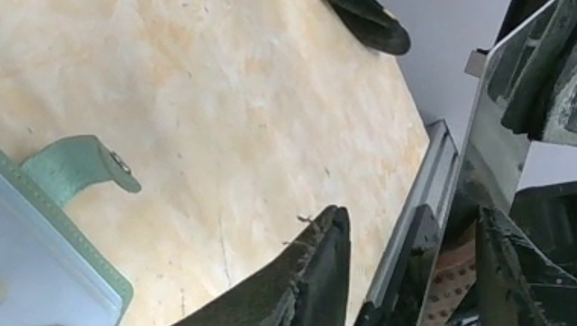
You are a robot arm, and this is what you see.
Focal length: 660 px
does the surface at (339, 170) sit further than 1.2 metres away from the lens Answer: no
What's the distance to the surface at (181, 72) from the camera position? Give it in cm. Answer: Somewhere near 34.8 centimetres.
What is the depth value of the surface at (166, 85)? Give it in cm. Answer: Depth: 33.3 centimetres.
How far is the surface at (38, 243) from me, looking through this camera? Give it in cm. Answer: Around 23.0 centimetres.
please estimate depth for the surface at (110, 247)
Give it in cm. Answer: Roughly 27.1 centimetres from the viewpoint.
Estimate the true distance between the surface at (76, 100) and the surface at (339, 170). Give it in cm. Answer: Close to 24.0 centimetres.
